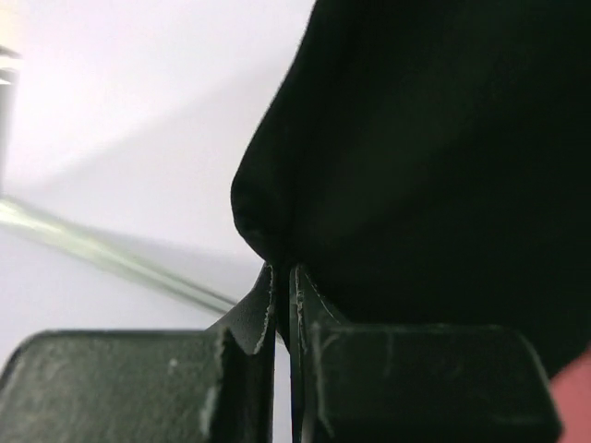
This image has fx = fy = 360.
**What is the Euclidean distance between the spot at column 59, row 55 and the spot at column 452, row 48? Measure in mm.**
I get 582 millimetres.

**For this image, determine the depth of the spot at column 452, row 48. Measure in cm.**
About 17.9 centimetres.

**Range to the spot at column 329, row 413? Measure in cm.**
Its depth is about 3.1 centimetres.

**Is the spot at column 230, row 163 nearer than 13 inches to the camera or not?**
No.

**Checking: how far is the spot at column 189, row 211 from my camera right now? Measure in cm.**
That's 59.6 centimetres.

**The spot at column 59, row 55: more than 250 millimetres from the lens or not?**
Yes.

